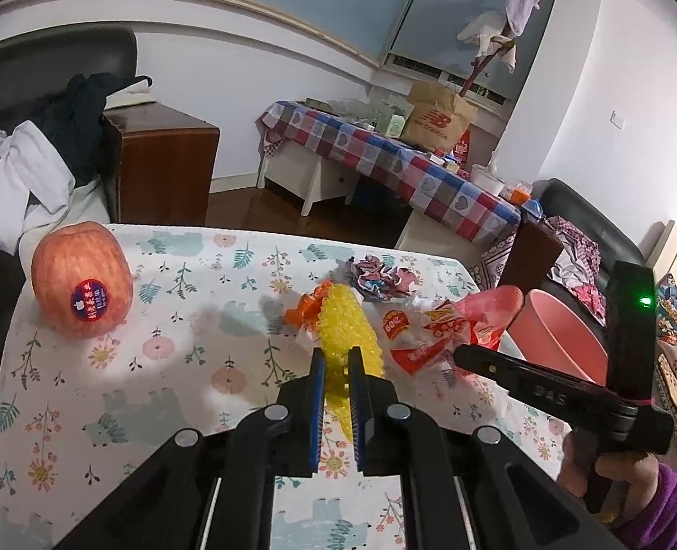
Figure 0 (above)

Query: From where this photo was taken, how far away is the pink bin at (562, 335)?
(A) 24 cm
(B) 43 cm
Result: B
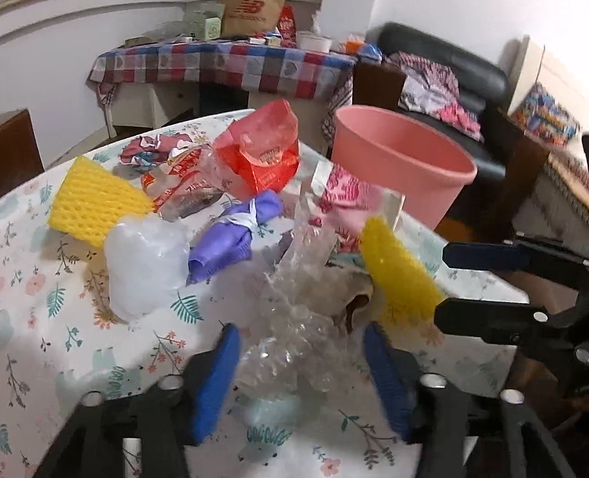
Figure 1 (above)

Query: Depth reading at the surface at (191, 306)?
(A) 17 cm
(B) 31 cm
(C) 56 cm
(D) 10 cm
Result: A
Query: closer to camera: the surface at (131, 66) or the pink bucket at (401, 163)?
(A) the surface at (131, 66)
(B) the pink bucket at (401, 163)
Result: B
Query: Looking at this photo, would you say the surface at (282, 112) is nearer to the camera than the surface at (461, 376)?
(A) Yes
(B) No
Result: B
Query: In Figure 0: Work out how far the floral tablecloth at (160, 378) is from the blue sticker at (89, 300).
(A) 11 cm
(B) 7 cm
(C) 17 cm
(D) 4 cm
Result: B
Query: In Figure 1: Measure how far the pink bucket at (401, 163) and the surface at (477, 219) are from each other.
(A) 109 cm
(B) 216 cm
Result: A
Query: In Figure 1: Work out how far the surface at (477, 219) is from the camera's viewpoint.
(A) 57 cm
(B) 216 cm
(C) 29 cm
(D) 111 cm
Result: D
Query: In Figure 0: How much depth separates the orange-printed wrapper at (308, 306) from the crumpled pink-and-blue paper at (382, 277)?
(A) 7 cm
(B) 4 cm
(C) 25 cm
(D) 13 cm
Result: A
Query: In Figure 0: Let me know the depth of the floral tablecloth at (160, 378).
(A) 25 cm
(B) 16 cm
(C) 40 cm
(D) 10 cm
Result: B
